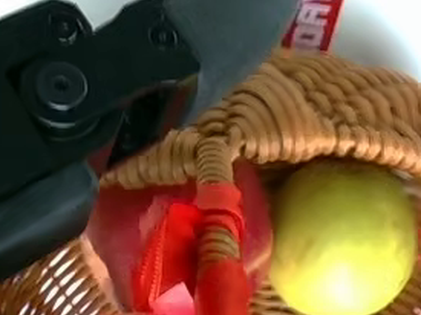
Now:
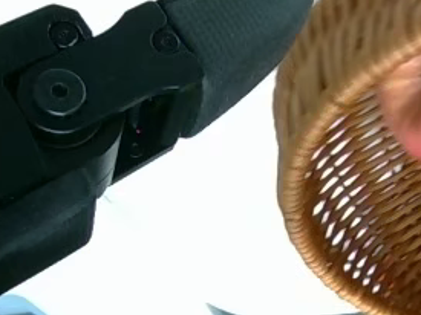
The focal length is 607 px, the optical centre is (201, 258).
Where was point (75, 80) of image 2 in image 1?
on the gripper
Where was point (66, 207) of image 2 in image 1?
on the gripper
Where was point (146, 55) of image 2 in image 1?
on the gripper
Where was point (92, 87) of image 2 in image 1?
on the gripper
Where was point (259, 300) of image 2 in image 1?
out of view
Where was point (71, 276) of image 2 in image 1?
out of view
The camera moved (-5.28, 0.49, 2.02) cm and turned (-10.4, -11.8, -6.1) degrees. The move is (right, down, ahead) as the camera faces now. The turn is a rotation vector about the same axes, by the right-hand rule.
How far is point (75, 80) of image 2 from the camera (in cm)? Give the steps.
In image 1: it moves with the camera, so can't triangulate
Estimated depth ≈ 8.4 cm
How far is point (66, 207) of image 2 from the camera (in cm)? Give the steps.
In image 1: it moves with the camera, so can't triangulate
Estimated depth ≈ 8.6 cm
